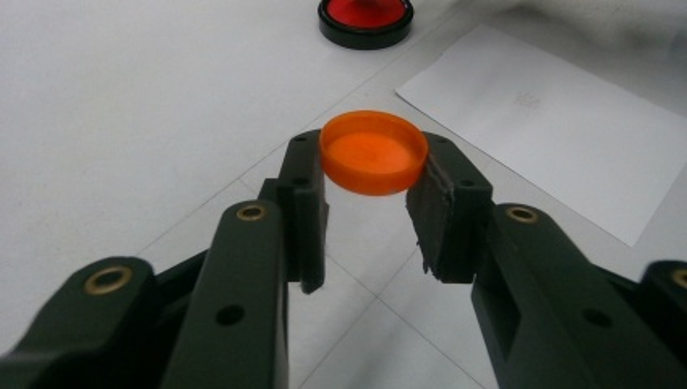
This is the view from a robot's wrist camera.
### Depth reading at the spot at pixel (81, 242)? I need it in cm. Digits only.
16.1

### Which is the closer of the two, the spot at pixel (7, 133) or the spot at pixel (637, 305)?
spot at pixel (637, 305)

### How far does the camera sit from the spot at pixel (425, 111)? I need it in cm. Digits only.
21.1

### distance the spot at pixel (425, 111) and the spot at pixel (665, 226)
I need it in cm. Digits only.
13.2

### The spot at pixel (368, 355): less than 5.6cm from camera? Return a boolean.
false

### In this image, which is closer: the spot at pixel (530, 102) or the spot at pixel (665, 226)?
spot at pixel (665, 226)

